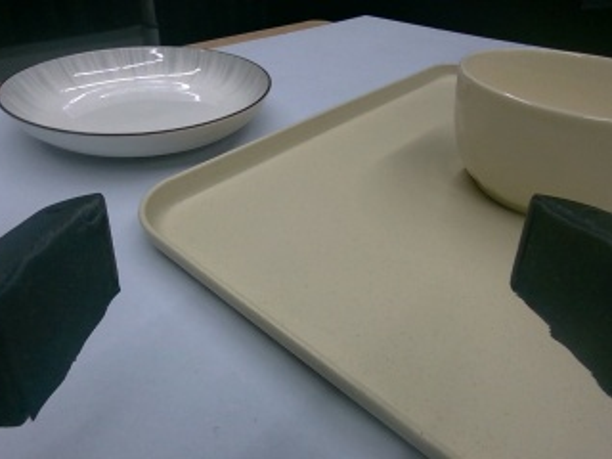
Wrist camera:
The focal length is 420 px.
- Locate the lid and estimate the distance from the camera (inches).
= Not in the image.
- Point to the tray, then give the depth in inches.
= column 282, row 278, 7.0 in
